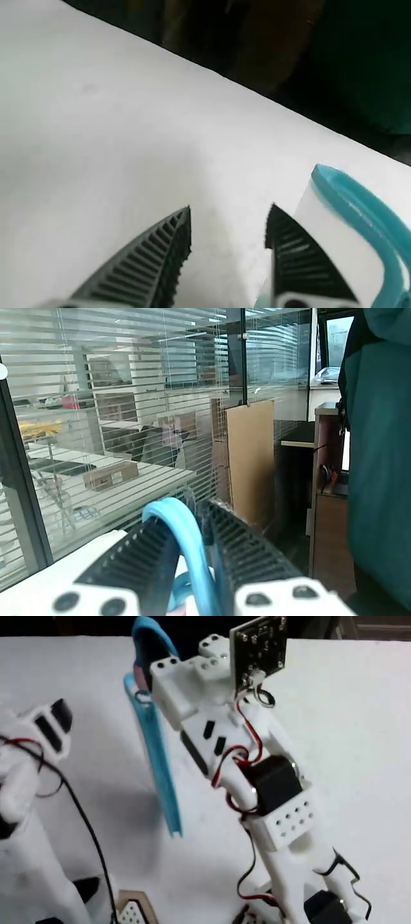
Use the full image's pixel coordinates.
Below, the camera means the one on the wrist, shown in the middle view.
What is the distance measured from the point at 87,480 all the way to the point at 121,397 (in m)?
0.248

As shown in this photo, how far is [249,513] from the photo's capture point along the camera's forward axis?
148.3 centimetres

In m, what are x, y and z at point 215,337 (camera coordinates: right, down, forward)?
(0.051, -0.471, 1.138)

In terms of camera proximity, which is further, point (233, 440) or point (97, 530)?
point (233, 440)

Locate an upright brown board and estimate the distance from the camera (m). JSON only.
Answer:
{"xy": [249, 462], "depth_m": 1.439}

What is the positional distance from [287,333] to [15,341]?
4.761 ft

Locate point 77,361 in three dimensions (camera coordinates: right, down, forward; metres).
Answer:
(-0.302, -0.235, 0.713)

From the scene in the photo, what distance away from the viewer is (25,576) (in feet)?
2.212

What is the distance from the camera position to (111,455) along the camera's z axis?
0.835m

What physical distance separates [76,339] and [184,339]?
404mm

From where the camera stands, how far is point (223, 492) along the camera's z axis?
1313 millimetres

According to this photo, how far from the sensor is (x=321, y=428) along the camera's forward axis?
121.0 cm

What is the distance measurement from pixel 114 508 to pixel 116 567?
0.822 metres

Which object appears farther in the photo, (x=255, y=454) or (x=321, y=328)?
(x=321, y=328)

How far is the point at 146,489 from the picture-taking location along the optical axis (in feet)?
3.153

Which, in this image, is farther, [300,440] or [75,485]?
[300,440]

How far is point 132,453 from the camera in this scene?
89.6cm

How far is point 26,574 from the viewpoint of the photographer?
676 millimetres
